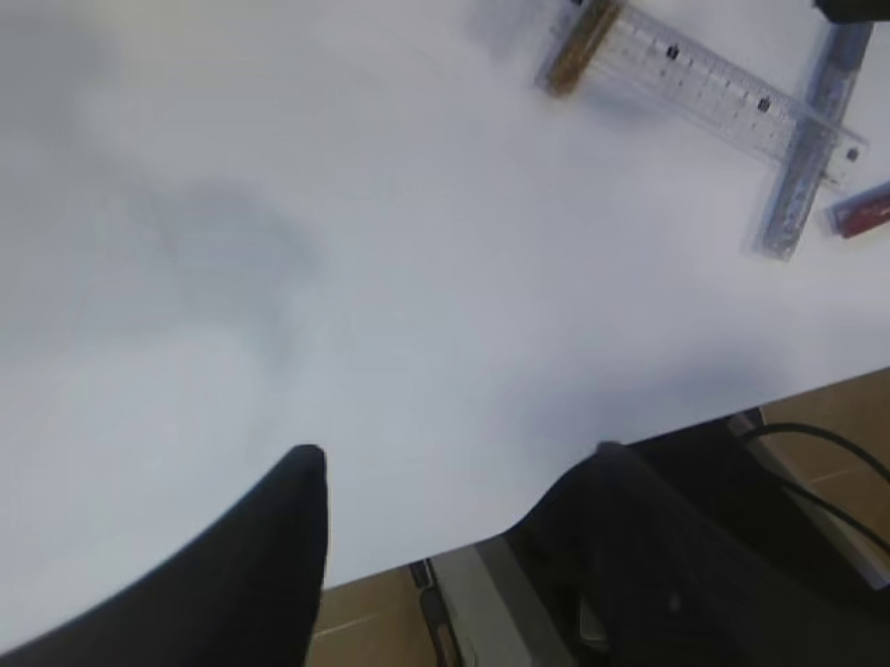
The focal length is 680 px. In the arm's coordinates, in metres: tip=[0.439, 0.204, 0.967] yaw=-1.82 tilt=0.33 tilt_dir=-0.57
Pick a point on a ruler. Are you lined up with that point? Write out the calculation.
Ruler: at (613, 38)
Going straight down, the gripper lands at: (404, 355)
Error right in the image ~ 0.095 m
Error up in the image ~ 0.148 m
Image right, in the arm's axes = (cos(yaw), sin(yaw)) = (cos(-1.82), sin(-1.82)) = (-0.247, -0.969)
Image up, in the arm's axes = (-sin(yaw), cos(yaw)) = (0.969, -0.247)
Move = error right * image right + error up * image up = 0.095 * (-0.247, -0.969) + 0.148 * (0.969, -0.247) = (0.120, -0.129) m
New position = tip + move = (0.439, 0.204) + (0.120, -0.129) = (0.559, 0.075) m
Length of the move = sqrt(0.120**2 + (-0.129)**2) = 0.176 m
Lined up (within 0.02 m)? 0.176 >= 0.02, so no
